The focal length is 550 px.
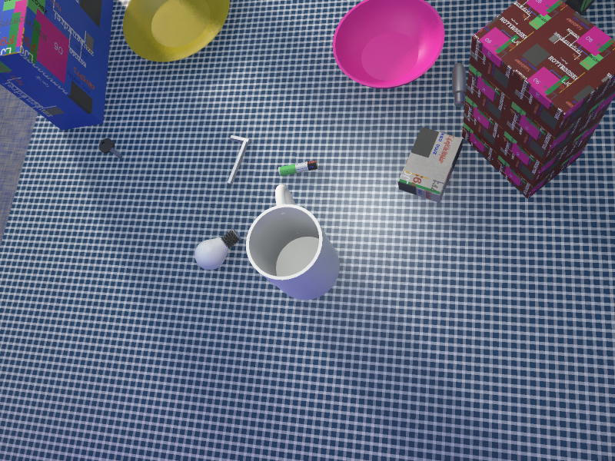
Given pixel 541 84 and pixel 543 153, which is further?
pixel 543 153

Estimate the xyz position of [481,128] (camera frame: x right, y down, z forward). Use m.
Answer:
(0.172, -0.101, 0.539)

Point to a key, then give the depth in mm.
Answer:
(108, 147), 691 mm

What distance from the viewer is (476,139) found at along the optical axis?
0.568 metres

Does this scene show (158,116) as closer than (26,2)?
No

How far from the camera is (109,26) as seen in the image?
75.2 centimetres

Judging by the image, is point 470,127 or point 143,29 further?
point 143,29

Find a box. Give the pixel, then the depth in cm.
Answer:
[430,164], 57.0 cm

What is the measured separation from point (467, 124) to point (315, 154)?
17.0cm

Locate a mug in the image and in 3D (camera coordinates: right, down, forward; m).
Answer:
(292, 249), at (-0.016, 0.021, 0.595)

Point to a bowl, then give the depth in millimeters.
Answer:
(388, 41), 649 millimeters

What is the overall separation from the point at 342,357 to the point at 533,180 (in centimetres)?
25.4

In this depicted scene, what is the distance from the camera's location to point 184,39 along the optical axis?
718 millimetres

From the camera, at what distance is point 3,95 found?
190.0 centimetres

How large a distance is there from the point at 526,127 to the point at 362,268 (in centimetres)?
21.4

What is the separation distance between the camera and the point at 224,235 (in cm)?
59.8

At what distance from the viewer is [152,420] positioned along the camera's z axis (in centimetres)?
57.4

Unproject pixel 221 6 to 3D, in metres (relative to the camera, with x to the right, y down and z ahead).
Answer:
(-0.112, -0.291, 0.709)

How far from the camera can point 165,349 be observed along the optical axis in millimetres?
596

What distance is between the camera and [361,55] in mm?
652

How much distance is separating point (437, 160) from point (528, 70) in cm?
16.5
